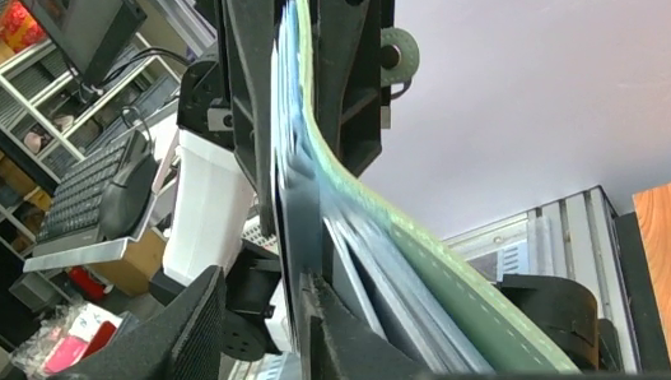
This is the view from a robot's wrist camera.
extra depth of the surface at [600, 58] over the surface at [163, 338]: 0.51 m
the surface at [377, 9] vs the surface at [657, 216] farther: the surface at [657, 216]
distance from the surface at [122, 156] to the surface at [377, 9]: 0.49 m
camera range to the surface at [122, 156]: 0.62 m
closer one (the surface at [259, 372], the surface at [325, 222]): the surface at [325, 222]
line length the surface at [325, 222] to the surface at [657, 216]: 0.59 m
